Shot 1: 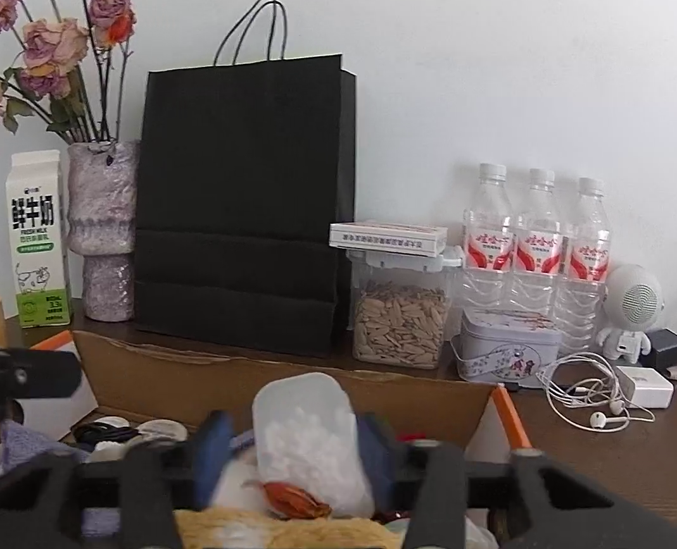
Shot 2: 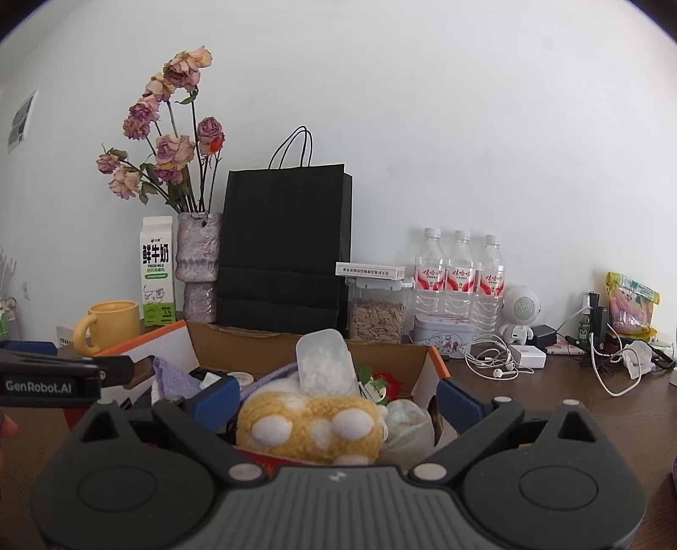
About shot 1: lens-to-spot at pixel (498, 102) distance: 53.7 cm
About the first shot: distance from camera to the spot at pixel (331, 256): 49.3 cm
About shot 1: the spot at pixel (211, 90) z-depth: 50.1 cm
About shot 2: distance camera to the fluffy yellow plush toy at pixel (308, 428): 18.6 cm
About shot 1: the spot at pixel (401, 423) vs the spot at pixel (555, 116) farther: the spot at pixel (555, 116)
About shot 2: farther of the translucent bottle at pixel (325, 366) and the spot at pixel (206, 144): the spot at pixel (206, 144)
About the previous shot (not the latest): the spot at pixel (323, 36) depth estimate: 56.2 cm
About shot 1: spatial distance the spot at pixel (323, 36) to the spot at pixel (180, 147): 23.7 cm
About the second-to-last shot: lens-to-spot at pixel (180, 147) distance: 51.6 cm
